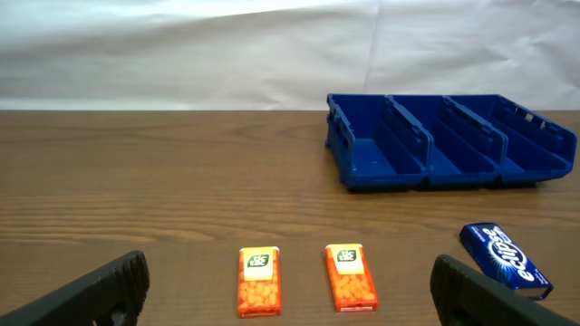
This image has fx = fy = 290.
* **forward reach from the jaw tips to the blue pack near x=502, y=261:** 0.145 m
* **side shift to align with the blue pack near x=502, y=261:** 0.196 m to the right
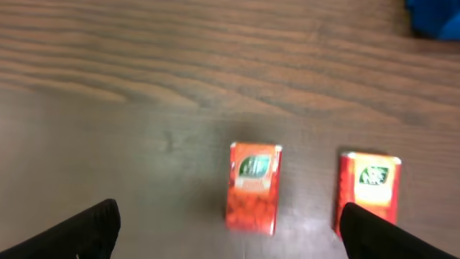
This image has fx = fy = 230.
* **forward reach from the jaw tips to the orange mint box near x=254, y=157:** 0.072 m
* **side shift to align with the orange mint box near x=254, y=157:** 0.017 m to the right
